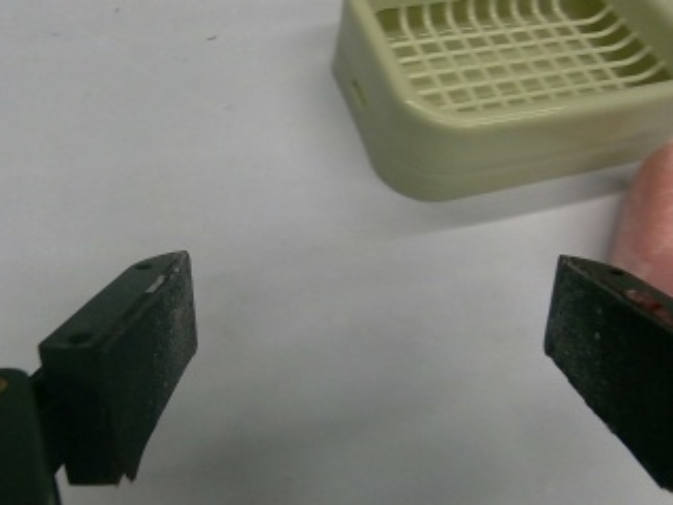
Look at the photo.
Input: Point x=102, y=457: less than 11 centimeters from camera?
Output: Yes
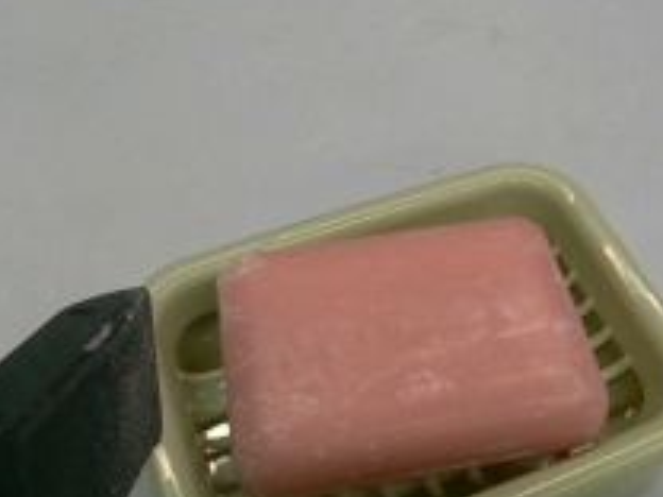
Input: Point x=607, y=310: less than 7.6 centimeters from camera?
Output: No
